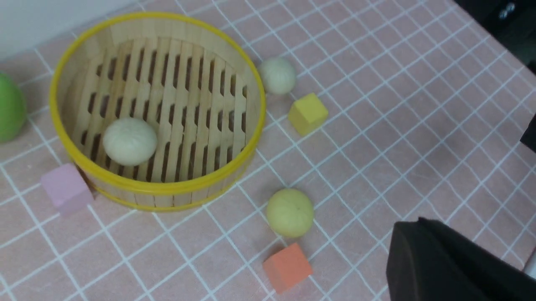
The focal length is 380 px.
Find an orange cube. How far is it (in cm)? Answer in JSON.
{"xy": [287, 266], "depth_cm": 38.3}
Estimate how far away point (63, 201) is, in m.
0.363
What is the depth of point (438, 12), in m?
0.678
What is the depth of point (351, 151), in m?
0.506
